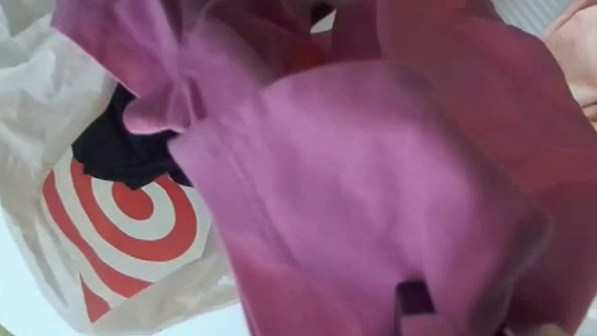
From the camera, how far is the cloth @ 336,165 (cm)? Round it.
16 cm.
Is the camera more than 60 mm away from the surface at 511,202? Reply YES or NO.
YES.
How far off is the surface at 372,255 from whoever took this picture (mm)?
157 mm.
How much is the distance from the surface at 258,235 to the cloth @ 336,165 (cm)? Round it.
3 cm.
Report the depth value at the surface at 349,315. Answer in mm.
161 mm.
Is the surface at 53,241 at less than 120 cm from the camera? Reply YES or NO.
YES.
